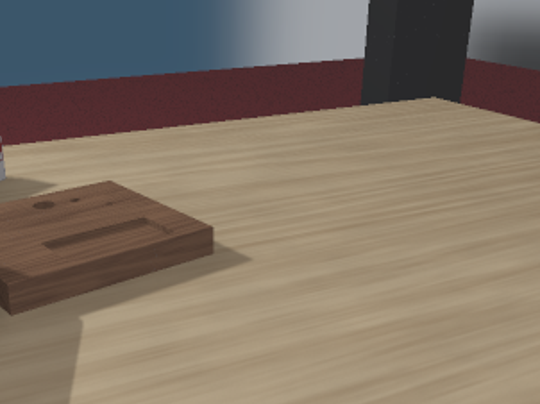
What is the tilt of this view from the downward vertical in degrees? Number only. 71
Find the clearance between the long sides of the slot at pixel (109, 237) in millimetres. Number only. 31
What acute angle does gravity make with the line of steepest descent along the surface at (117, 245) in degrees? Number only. 84
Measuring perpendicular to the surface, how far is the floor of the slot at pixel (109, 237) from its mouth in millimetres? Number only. 4
